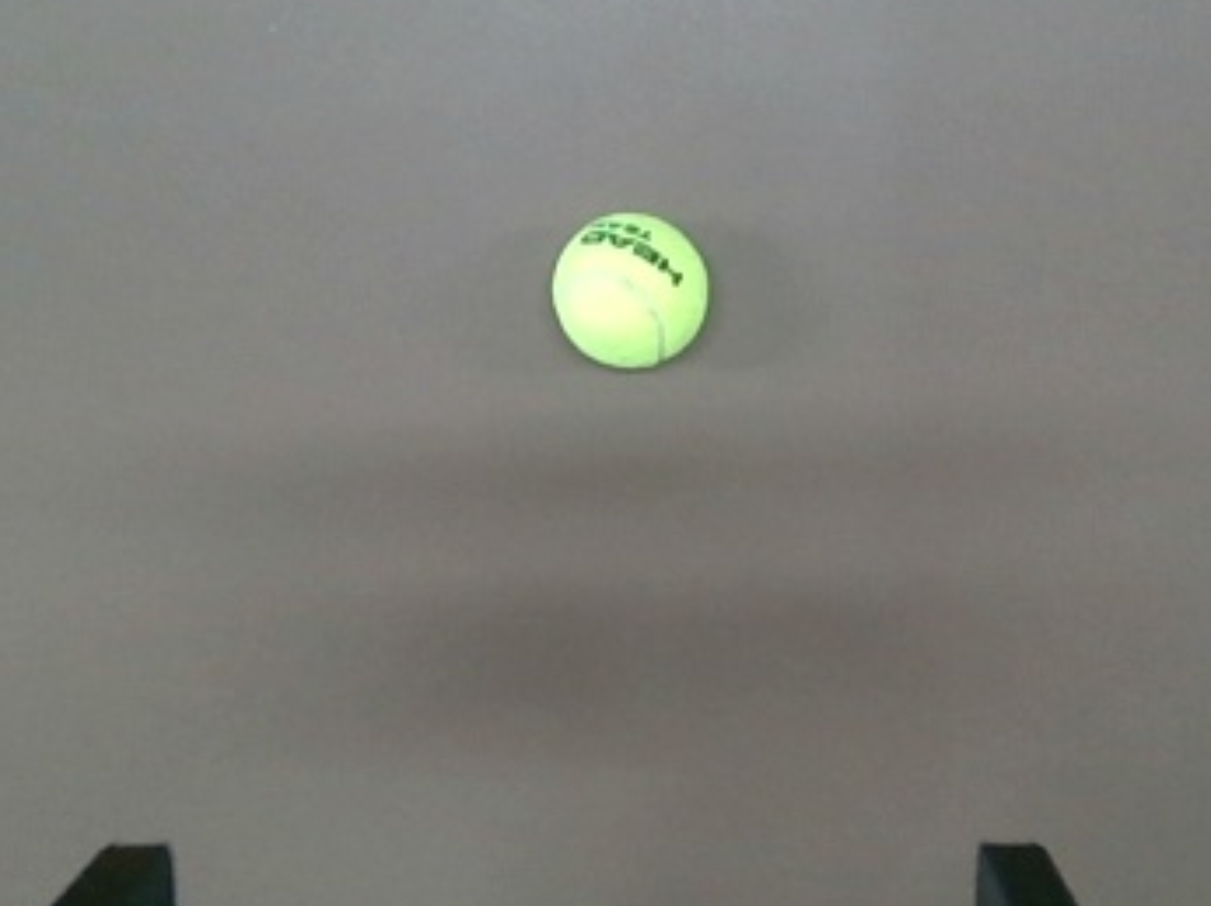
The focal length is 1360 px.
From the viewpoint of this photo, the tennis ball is 0.56 metres away.
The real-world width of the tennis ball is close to 0.06 metres.
